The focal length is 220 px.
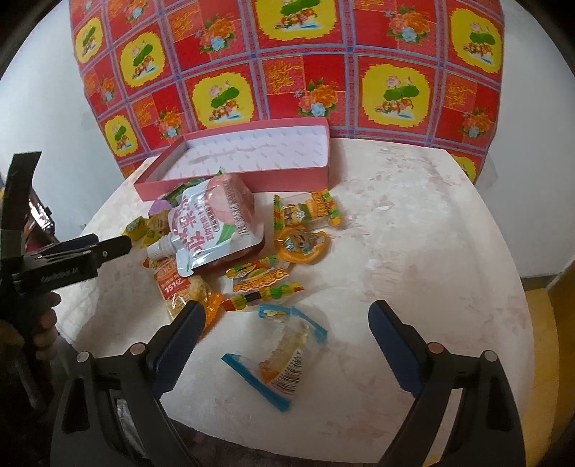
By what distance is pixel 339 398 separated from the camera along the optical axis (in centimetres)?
10.9

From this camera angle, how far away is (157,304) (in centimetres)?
16.7

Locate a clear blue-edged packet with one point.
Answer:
(284, 352)

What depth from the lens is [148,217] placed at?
0.841ft

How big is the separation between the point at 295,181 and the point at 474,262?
7.99 inches

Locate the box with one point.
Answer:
(252, 180)

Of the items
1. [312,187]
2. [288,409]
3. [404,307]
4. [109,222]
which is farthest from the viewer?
[109,222]

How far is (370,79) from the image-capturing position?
0.254 metres

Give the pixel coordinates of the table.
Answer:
(431, 234)

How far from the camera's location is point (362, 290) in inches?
6.23

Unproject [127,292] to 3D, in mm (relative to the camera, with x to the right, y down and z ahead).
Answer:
(-166, 53, 178)

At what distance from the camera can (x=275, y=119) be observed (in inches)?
13.34

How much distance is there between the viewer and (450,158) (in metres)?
0.260

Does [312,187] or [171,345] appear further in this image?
[312,187]

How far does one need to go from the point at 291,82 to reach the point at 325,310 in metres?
0.331

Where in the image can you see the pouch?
[212,230]

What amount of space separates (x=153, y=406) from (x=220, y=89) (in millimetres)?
413

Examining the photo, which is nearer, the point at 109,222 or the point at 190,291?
the point at 190,291

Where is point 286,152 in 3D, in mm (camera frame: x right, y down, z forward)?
(-2, -132, 311)

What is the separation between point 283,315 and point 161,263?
0.119 m

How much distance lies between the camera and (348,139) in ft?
1.087
